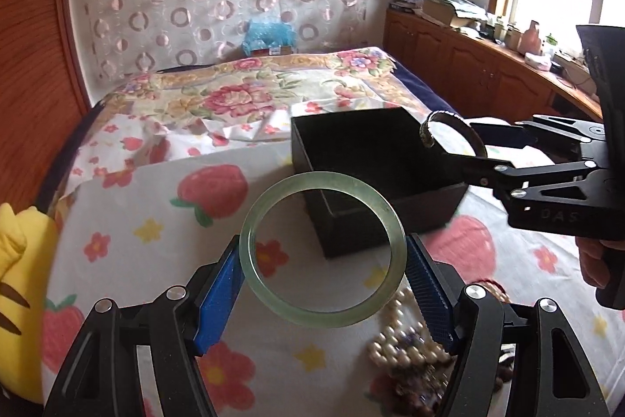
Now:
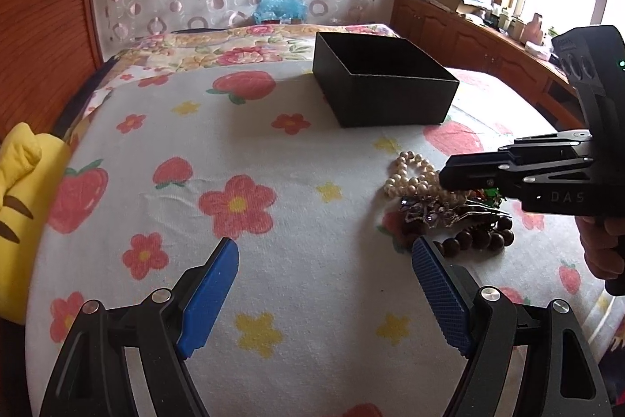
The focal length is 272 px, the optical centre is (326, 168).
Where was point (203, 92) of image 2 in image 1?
[167, 202]
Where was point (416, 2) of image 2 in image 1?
[408, 18]
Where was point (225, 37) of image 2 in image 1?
[212, 74]
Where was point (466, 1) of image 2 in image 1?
[459, 14]
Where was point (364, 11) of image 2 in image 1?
[355, 31]
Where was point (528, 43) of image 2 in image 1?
[527, 54]
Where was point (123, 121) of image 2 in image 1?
[89, 242]
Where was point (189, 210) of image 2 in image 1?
hidden
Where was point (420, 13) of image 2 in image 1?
[413, 30]
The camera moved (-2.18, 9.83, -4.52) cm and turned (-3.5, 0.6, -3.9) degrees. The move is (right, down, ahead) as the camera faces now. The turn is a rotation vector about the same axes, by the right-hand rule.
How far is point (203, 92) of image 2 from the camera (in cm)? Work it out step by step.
In image 1: (167, 202)
Lens distortion: too large to triangulate
Estimated depth ~ 28.4 cm
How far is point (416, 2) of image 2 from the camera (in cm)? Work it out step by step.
In image 1: (408, 18)
Lens distortion: too large to triangulate
Estimated depth ~ 174.8 cm
